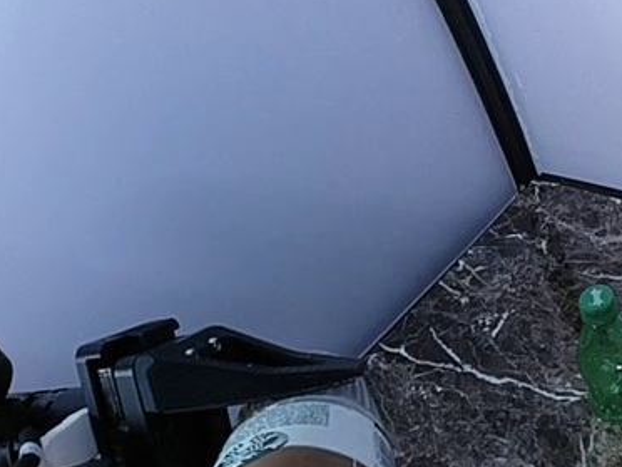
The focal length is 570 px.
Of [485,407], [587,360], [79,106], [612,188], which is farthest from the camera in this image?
[612,188]

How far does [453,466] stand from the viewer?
1.765 feet

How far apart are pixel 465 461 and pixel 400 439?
87 mm

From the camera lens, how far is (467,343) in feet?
2.155

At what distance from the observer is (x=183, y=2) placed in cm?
56.7

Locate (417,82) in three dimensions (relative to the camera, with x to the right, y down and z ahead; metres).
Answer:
(0.142, -0.201, 0.741)

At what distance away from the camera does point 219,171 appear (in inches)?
24.82

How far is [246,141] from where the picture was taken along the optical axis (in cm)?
63.8

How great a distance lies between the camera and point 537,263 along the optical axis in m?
0.695

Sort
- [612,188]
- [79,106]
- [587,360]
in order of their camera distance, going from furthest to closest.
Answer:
1. [612,188]
2. [79,106]
3. [587,360]

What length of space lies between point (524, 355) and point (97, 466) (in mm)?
539

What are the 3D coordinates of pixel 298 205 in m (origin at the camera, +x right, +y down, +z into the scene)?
(-0.015, -0.034, 0.688)

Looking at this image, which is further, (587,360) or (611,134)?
(611,134)

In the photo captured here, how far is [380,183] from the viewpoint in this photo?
74.3 cm

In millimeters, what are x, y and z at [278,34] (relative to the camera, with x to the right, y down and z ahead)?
(-36, -228, 629)

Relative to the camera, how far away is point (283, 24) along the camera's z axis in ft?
2.067

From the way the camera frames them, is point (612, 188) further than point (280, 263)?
Yes

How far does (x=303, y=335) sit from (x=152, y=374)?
54.6 cm

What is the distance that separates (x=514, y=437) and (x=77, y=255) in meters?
0.487

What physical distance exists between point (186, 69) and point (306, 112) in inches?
6.12

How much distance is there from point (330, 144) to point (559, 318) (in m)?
0.341

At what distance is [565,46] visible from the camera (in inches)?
25.34

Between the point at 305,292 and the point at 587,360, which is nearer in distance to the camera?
the point at 587,360
